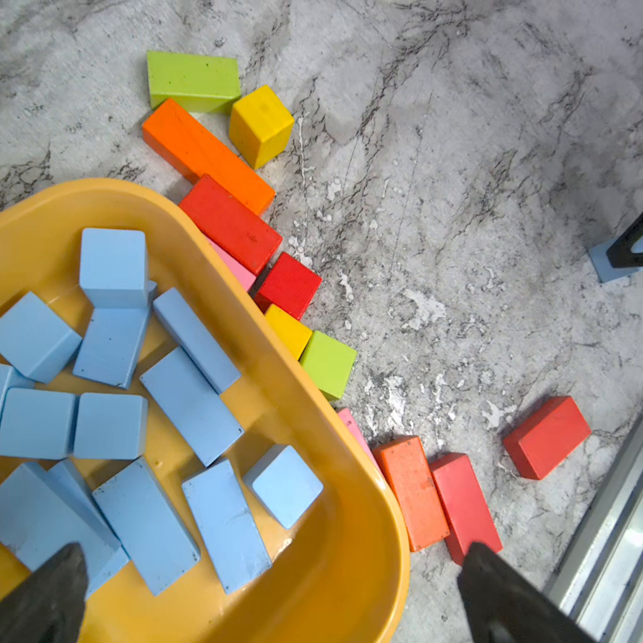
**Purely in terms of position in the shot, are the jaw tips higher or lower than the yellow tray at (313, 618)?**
higher

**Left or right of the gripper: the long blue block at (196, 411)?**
left

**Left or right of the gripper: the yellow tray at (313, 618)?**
right

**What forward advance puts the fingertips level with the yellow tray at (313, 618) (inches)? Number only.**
2.1

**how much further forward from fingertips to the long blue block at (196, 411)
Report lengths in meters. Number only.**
0.108

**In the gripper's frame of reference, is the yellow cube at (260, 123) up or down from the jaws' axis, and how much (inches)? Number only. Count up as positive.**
3.8

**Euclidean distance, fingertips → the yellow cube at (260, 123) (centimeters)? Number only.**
22.6

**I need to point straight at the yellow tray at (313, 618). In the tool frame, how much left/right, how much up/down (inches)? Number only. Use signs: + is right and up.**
(0.9, -4.7)

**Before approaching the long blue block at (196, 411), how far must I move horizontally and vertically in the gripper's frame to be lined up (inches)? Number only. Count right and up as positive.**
(-1.5, -1.4)

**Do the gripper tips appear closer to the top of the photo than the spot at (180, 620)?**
yes

